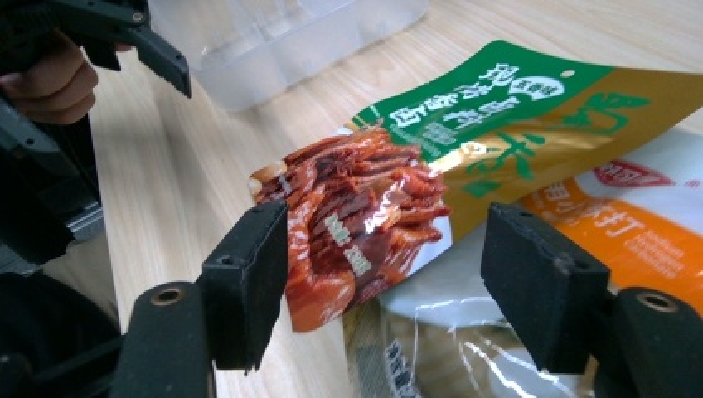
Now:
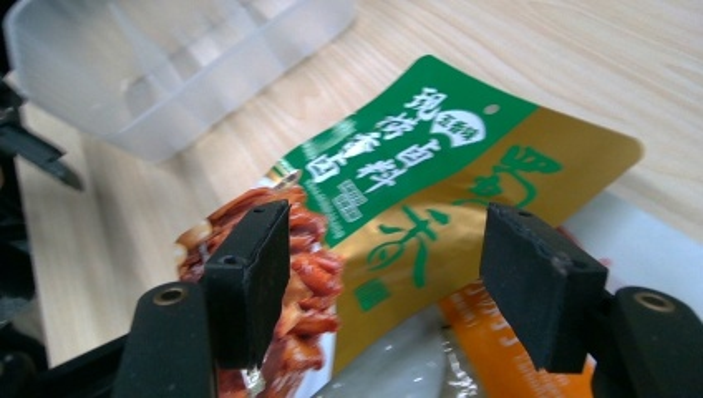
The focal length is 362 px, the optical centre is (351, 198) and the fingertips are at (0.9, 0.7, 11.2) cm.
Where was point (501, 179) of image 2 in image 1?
[588, 115]
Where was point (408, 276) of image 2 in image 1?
[513, 175]
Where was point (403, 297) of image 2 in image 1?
[513, 189]
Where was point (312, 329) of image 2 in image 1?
[419, 219]
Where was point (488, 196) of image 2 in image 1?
[577, 126]
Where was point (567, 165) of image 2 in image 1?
[654, 100]
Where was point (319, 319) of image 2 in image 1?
[425, 212]
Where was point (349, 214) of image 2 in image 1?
[442, 140]
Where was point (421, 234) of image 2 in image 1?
[519, 152]
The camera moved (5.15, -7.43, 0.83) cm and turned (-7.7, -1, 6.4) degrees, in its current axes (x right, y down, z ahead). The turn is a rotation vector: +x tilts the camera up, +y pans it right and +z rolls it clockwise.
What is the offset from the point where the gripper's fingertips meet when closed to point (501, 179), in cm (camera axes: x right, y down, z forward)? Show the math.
Same point in image 1: (588, 115)
Lens distortion: small
With the camera's turn undone = (588, 115) rotated by (7.7, 1, -6.4) degrees = (594, 32)
Parallax in y = 32 - 179 = -147 px
Pixels from centre = 32 - 198 = -166 px
Depth = (focal length · move down - pixels from centre · move ahead) / parallax = (362 · (-7.43) - (-166) · 0.83) / (-147) = (-2689.66 - (-137.78)) / (-147) = -2551.88 / (-147) = 17.4 cm
Right of the camera = (x - centre x) · depth / focal length = (501 - 351) · 17.4 / 362 = 7.2 cm
Down from the camera = (y - centre y) · depth / focal length = (179 - 198) · 17.4 / 362 = -0.9 cm
From the fingertips = (right, down, depth) - fingertips = (7.2, -0.9, 17.4) - (0.9, 0.7, 11.2) = (6.3, -1.6, 6.2) cm
Is that point where the fingertips would close? no
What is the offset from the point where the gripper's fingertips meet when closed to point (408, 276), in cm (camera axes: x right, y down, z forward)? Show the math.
Same point in image 1: (513, 175)
Lens distortion: small
With the camera's turn undone = (513, 175) rotated by (7.7, 1, -6.4) degrees = (518, 106)
Parallax in y = 106 - 276 = -170 px
Pixels from centre = 106 - 198 = -92 px
Depth = (focal length · move down - pixels from centre · move ahead) / parallax = (362 · (-7.43) - (-92) · 0.83) / (-170) = (-2689.66 - (-76.36)) / (-170) = -2613.3 / (-170) = 15.4 cm
Right of the camera = (x - centre x) · depth / focal length = (408 - 351) · 15.4 / 362 = 2.4 cm
Down from the camera = (y - centre y) · depth / focal length = (276 - 198) · 15.4 / 362 = 3.3 cm
From the fingertips = (right, down, depth) - fingertips = (2.4, 3.3, 15.4) - (0.9, 0.7, 11.2) = (1.5, 2.6, 4.2) cm
Is that point where the fingertips would close? no
